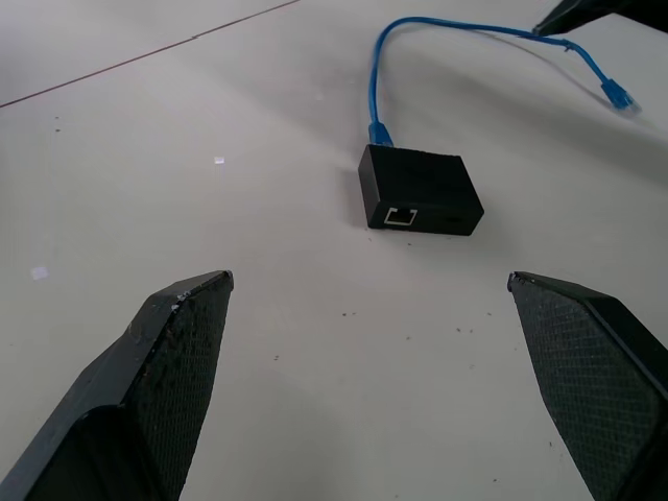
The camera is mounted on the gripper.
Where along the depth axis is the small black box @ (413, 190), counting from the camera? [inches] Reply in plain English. Approximately 7 inches.
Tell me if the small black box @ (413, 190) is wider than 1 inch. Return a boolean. True
